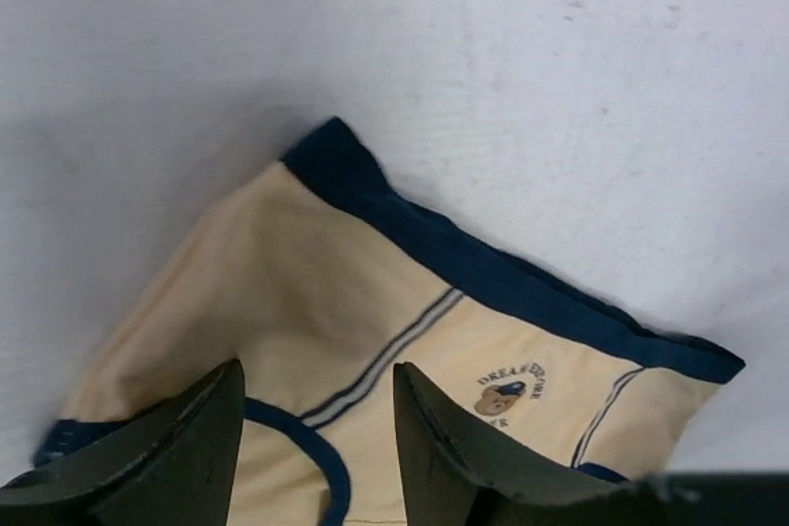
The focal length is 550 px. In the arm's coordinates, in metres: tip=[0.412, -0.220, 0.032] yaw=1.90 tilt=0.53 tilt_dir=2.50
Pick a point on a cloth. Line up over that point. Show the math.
Cloth: at (318, 277)
Going straight down, the gripper lands at: (304, 348)
Error right in the picture ≈ 0.004 m
Error up in the picture ≈ 0.023 m
Picture right, in the arm's axes = (cos(yaw), sin(yaw)) = (cos(1.90), sin(1.90)) = (-0.323, 0.946)
Picture up, in the arm's axes = (-sin(yaw), cos(yaw)) = (-0.946, -0.323)
Move = error right · picture right + error up · picture up = 0.004 · (-0.323, 0.946) + 0.023 · (-0.946, -0.323) = (-0.023, -0.004) m
Goal = tip + move = (0.412, -0.220) + (-0.023, -0.004) = (0.389, -0.224) m
Distance to move = √((-0.023)² + (-0.004)²) = 0.023 m
Lined up before moving (within 0.02 m)? 0.023 ≥ 0.02, so no
